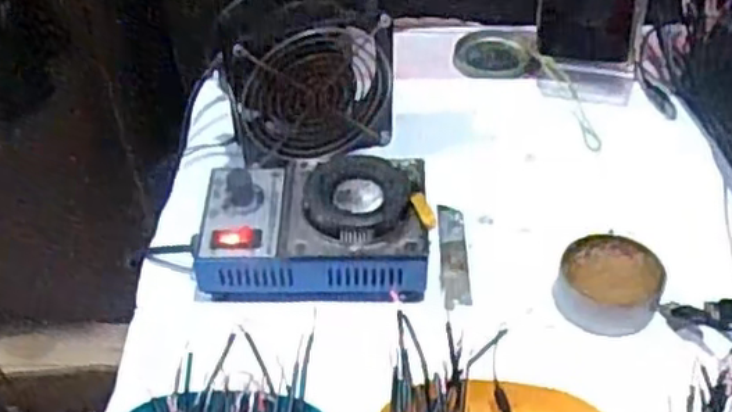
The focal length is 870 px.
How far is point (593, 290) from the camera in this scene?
21.48 inches

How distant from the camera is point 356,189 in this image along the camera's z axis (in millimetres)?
565

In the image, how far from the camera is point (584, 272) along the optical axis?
0.556 m

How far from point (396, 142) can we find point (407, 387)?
0.248 metres

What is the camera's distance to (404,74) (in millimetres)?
725

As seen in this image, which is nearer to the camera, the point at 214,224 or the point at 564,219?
the point at 214,224

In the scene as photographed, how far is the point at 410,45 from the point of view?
0.756m

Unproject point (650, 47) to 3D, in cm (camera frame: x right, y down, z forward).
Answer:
(23.4, -13.0, 73.3)

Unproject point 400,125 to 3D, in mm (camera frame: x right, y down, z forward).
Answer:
(27, -63, 685)

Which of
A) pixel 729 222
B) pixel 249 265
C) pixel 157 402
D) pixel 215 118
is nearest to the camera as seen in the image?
pixel 157 402

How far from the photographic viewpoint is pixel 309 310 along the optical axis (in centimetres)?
50.5

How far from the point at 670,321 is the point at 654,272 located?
31mm

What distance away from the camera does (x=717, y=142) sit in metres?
0.663

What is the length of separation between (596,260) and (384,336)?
0.515 feet

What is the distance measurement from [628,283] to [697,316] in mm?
46

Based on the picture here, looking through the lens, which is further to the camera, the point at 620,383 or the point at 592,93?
the point at 592,93

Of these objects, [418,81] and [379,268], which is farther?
[418,81]

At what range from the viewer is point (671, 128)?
683 millimetres

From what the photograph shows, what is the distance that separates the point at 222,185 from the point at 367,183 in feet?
0.329

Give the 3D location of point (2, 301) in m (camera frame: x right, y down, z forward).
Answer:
(-0.516, 0.136, 1.200)

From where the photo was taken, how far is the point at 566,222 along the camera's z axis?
0.622 metres

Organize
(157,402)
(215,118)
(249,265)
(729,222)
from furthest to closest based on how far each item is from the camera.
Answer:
(215,118) > (729,222) > (249,265) > (157,402)

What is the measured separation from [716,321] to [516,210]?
0.154 metres
